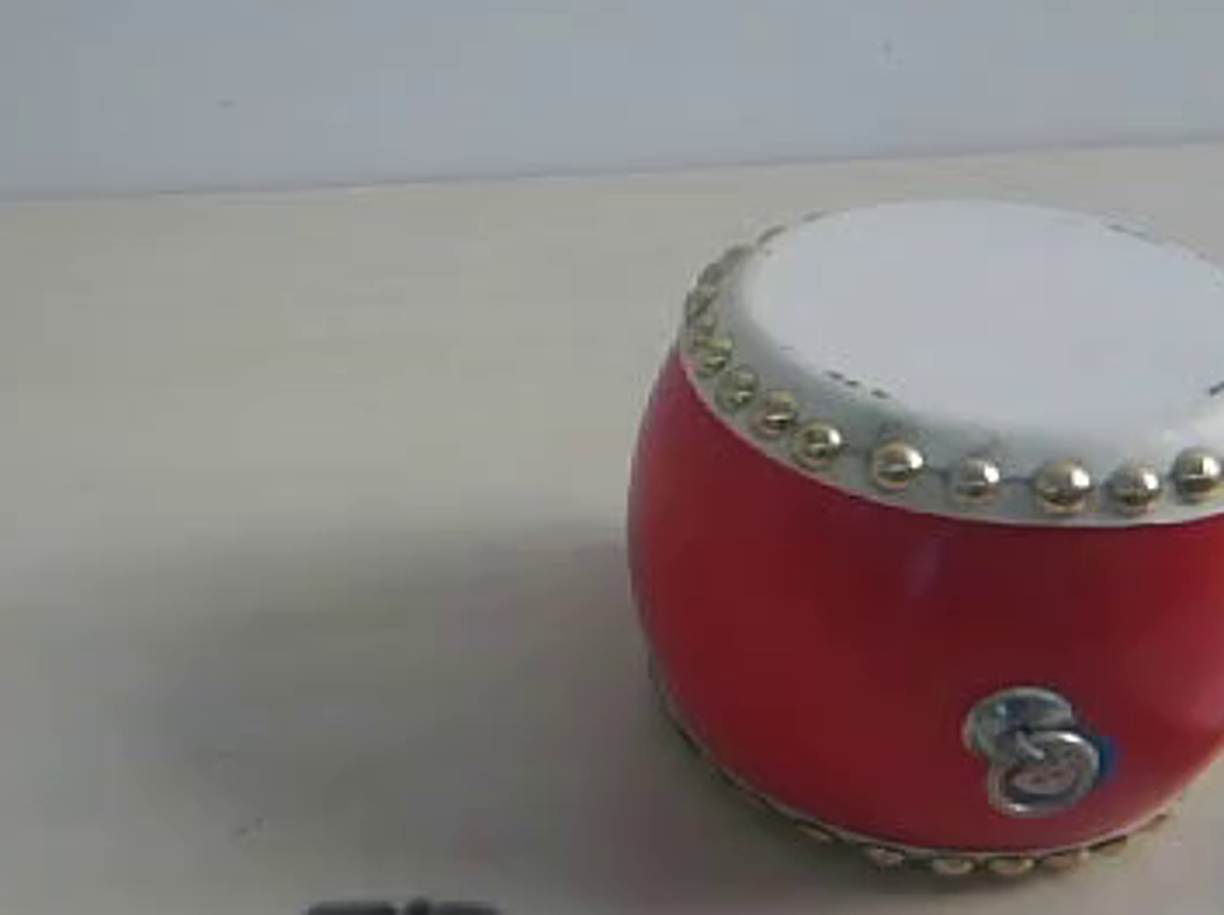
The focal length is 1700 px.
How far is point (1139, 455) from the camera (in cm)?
29.7
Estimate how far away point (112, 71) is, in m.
0.609
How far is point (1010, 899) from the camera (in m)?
0.348
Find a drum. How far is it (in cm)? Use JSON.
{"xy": [969, 528], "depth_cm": 29.8}
